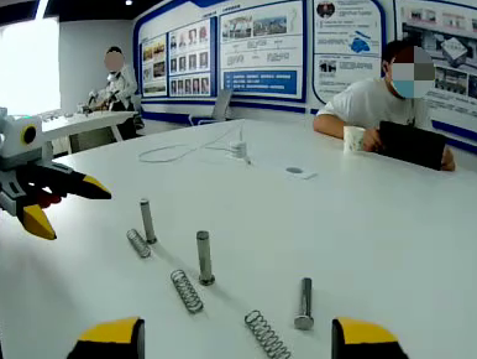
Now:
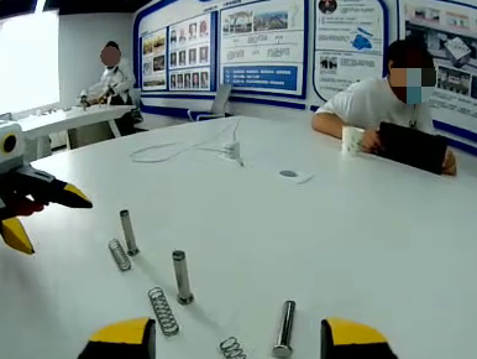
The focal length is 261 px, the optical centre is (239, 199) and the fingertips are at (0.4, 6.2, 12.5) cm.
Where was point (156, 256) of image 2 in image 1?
[174, 244]
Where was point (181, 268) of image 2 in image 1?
[204, 249]
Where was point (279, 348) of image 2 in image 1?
[301, 318]
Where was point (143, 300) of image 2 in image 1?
[166, 283]
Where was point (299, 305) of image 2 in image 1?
[314, 283]
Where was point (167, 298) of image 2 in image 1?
[190, 280]
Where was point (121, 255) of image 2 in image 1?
[140, 243]
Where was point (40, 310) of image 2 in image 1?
[59, 295]
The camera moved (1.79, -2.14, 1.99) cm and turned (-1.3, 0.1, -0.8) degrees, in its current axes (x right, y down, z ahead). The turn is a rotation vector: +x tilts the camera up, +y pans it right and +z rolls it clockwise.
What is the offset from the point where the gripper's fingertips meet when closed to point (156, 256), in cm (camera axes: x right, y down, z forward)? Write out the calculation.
Match in image 1: (174, 244)
Lens distortion: too large to triangulate
Depth: about 30.1 cm
Right of the camera: about -10.1 cm
Down from the camera: about 7.0 cm
Offset = (right, down, depth) - fingertips = (-10.1, 7.0, 30.1) - (0.4, 6.2, 12.5) = (-10.5, 0.8, 17.6) cm
Is that point where the fingertips would close? no
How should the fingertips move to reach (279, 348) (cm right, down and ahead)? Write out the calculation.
Match in image 1: (301, 318)
Lens distortion: too large to triangulate
Depth: about 17.9 cm
Right of the camera: about 3.2 cm
Down from the camera: about 11.7 cm
Offset = (right, down, depth) - fingertips = (3.2, 11.7, 17.9) - (0.4, 6.2, 12.5) = (2.8, 5.5, 5.4) cm
Is that point where the fingertips would close? no
